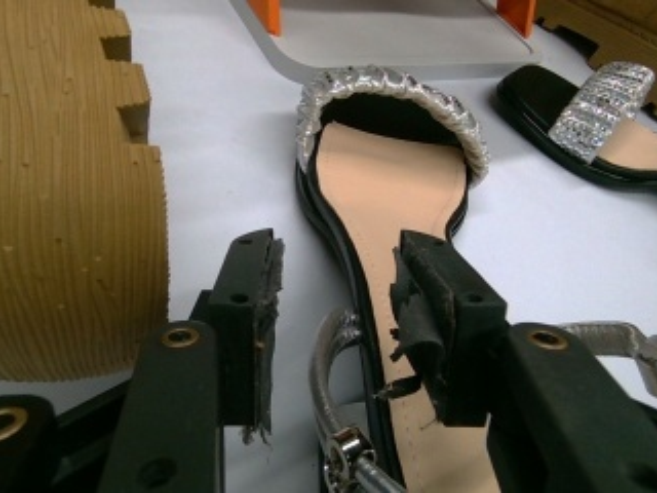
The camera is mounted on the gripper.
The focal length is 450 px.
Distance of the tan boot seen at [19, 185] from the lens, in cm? around 7.2 centimeters
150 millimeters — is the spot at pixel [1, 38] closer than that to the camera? yep
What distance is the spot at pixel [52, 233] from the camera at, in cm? around 7.4 centimeters
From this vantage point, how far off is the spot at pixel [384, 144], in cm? around 22.2 centimeters
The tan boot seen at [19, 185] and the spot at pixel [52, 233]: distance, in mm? around 9 millimeters
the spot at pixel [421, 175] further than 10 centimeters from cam yep
